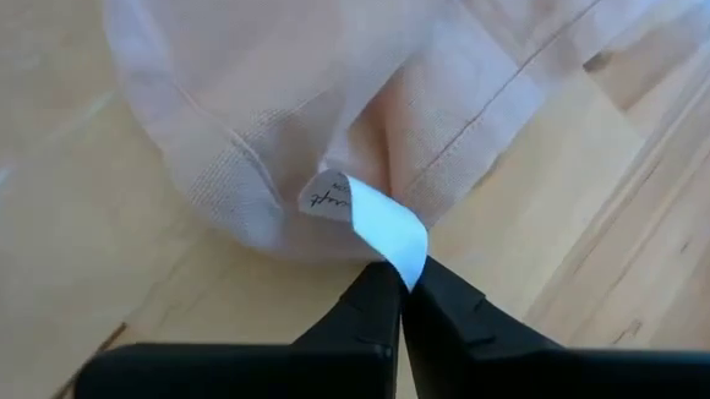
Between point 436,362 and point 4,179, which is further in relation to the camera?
point 4,179

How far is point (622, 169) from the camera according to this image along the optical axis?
0.138 meters

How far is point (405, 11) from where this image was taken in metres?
0.109

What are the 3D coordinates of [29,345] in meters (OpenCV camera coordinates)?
(-0.076, 0.034, 0.091)

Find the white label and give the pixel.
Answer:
(377,222)

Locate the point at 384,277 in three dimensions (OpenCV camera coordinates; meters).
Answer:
(0.006, 0.016, 0.083)

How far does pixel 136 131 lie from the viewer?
99 millimetres

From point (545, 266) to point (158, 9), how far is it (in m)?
0.135

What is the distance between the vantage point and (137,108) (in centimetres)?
9.5

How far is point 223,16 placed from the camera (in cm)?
10.2

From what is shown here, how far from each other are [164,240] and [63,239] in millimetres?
23

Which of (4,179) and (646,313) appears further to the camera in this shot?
(646,313)

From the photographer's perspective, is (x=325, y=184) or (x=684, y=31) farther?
(x=684, y=31)

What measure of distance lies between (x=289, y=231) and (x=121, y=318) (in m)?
0.046

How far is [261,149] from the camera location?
96 millimetres

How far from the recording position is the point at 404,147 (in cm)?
11.2

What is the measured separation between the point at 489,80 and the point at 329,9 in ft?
0.171

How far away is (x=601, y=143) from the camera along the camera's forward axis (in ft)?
0.447
